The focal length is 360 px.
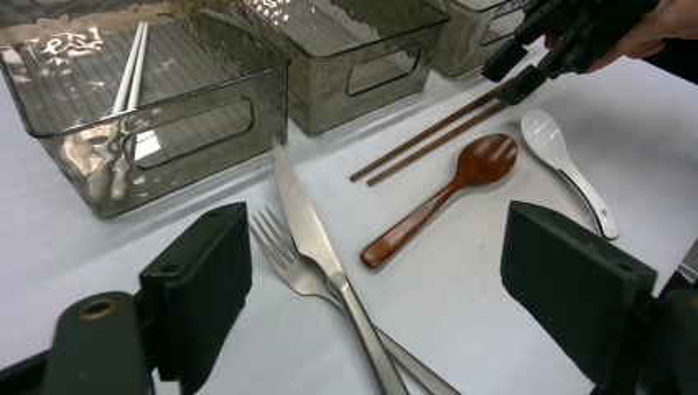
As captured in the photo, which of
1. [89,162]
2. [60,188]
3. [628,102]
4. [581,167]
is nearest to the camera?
[89,162]

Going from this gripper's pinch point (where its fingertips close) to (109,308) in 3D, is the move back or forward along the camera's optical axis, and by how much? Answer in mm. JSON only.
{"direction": "back", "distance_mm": 50}

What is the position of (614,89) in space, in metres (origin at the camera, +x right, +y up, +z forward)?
(0.323, 0.132, 0.430)

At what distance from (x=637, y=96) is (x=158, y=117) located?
0.513m

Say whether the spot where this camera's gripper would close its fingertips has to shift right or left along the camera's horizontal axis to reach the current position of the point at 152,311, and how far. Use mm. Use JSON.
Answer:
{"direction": "left", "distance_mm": 46}

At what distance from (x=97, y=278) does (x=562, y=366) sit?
0.286 metres

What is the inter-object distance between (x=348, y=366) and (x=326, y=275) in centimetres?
5.3

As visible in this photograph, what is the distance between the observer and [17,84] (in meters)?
0.306

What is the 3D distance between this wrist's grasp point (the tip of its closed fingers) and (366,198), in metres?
0.164

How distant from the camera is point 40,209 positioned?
236 mm

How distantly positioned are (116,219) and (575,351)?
0.861 feet

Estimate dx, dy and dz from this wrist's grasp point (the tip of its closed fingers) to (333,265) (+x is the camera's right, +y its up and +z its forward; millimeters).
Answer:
(-19, -35, 110)

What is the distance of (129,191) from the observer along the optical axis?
23.0cm

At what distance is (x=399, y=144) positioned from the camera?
0.321 metres

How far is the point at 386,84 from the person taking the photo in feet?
1.064

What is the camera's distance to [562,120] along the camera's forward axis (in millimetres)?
375

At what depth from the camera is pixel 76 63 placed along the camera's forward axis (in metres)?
0.334

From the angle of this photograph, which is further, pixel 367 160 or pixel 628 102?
pixel 628 102

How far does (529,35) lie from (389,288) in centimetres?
26.9

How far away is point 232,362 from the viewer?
0.194 m

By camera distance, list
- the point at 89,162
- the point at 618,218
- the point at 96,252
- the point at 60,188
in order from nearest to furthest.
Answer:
the point at 89,162, the point at 96,252, the point at 60,188, the point at 618,218

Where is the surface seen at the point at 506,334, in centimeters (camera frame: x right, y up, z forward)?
(9.9, -8.6, 22.4)

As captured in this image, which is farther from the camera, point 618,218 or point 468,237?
point 618,218

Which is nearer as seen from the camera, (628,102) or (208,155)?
(208,155)

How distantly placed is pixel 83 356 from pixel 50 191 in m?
0.257

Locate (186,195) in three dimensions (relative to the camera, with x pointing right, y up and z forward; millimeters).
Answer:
(-117, 2, 258)

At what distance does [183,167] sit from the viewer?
24.5 cm
